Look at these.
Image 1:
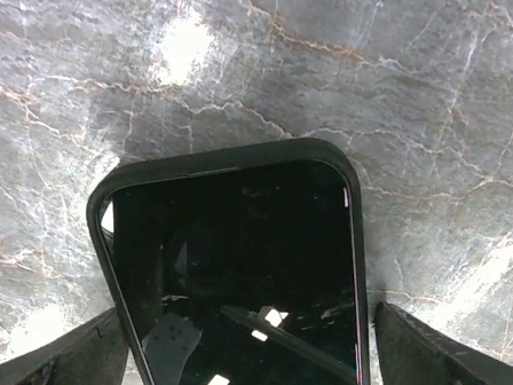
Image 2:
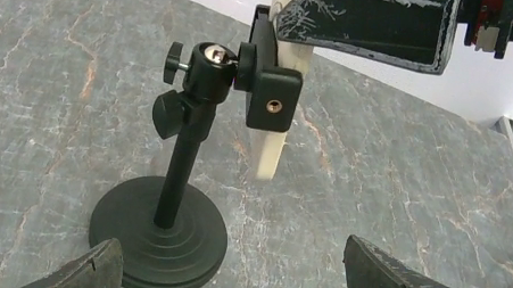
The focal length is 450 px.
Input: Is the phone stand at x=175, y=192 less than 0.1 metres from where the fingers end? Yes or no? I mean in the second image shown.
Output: No.
